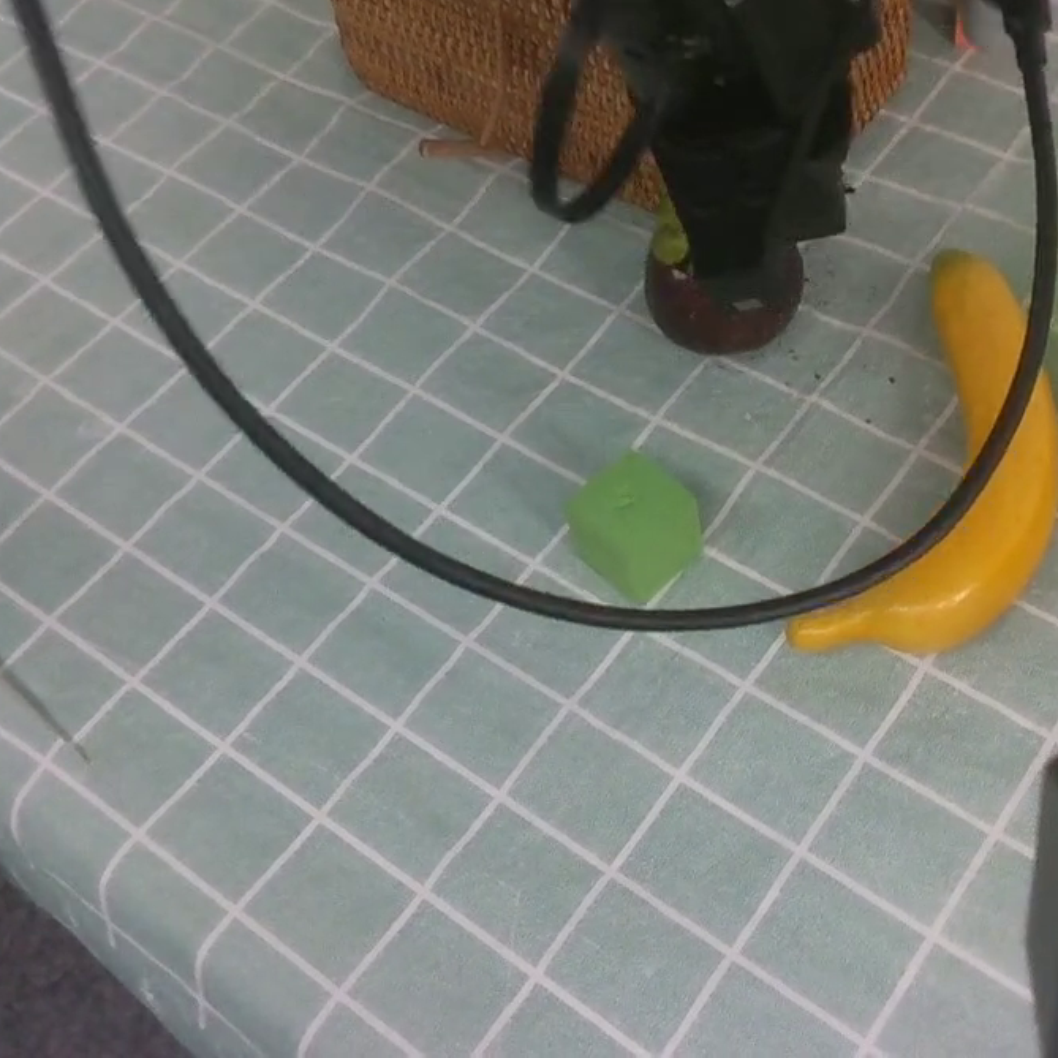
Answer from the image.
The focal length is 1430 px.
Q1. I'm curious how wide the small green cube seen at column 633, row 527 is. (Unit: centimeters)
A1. About 4.8cm

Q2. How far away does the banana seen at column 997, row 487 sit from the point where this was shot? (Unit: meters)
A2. About 0.498m

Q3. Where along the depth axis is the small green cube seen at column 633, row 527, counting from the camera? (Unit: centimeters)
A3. About 50.6cm

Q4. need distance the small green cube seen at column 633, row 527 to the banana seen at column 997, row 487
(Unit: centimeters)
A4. About 12.7cm

